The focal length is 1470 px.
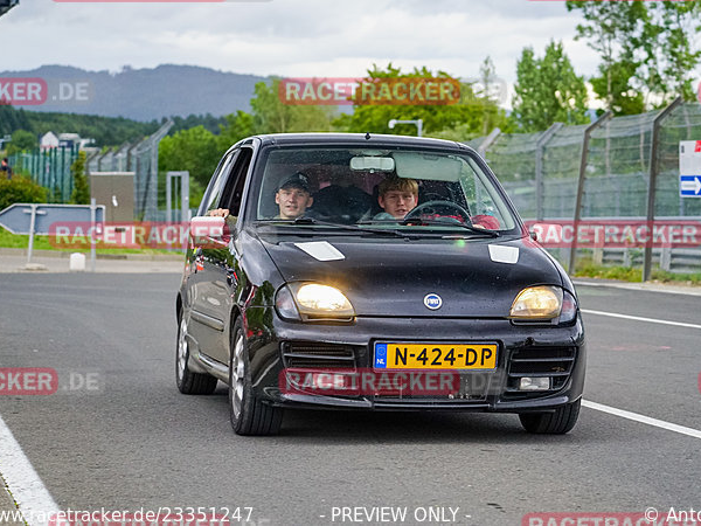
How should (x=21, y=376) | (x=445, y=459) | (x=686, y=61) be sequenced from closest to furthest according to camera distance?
(x=445, y=459) < (x=21, y=376) < (x=686, y=61)

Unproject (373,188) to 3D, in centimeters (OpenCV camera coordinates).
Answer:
(13, -41, 819)

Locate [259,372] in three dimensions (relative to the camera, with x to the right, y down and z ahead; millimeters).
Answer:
(-434, 524, 7087)

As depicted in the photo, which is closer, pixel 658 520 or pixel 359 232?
pixel 658 520

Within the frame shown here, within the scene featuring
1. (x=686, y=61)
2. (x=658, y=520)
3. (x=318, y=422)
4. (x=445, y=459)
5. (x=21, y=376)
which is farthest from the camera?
(x=686, y=61)

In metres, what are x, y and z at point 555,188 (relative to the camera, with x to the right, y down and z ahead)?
(4.17, -1.51, 29.87)

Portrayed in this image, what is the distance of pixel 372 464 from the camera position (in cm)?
651

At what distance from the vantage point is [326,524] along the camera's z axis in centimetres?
524

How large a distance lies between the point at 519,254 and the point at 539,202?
2336 centimetres

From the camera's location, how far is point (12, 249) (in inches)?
1294

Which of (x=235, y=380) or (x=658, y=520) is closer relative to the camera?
(x=658, y=520)

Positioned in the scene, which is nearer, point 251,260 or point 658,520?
point 658,520

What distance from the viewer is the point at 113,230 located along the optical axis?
129 ft

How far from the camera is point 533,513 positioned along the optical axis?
17.7 feet

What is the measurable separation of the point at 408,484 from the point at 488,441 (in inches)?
53.1

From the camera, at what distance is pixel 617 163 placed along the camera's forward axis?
2724cm

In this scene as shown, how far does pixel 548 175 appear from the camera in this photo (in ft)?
98.9

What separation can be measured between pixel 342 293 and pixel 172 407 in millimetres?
2116

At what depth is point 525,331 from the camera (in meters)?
7.02

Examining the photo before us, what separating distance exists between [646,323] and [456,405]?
889cm

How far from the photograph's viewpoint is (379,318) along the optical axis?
691 cm

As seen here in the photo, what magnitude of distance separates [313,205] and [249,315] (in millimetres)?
1032

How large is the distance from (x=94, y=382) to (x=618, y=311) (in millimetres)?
8840
